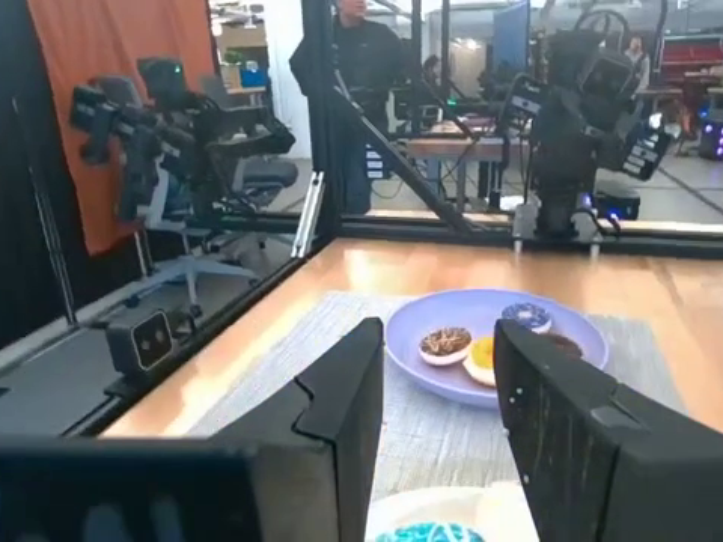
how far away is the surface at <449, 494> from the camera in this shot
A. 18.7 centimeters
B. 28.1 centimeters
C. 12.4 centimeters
B
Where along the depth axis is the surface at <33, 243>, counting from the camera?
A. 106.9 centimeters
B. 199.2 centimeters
B
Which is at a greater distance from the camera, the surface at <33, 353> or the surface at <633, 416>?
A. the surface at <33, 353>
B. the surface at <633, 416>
A
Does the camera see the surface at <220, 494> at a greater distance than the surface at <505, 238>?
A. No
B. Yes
A
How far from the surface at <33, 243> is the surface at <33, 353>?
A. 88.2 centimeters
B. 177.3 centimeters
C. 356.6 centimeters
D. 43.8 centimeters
D
